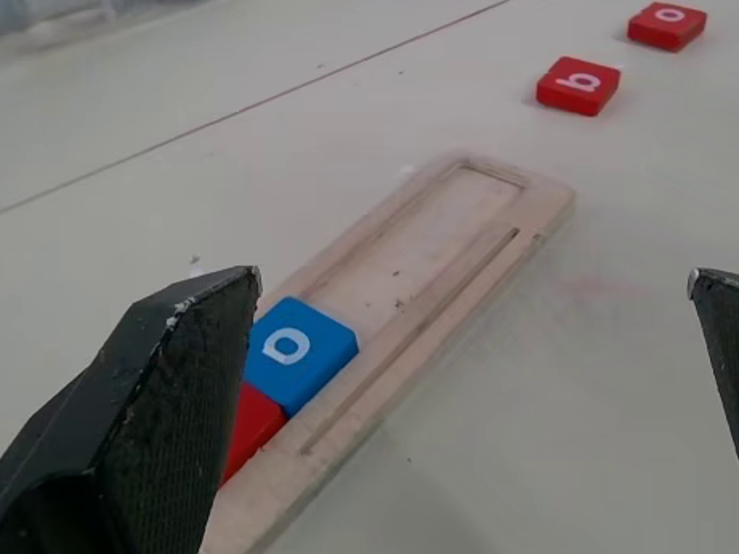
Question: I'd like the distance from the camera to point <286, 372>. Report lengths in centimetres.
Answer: 17.5 centimetres.

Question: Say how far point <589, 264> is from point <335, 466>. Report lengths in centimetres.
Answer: 10.1 centimetres.

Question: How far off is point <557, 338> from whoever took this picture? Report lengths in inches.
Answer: 7.1 inches.

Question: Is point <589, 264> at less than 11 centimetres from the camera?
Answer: No.

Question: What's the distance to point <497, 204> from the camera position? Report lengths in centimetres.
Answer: 22.2 centimetres.

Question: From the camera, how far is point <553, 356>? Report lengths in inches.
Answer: 6.9 inches.

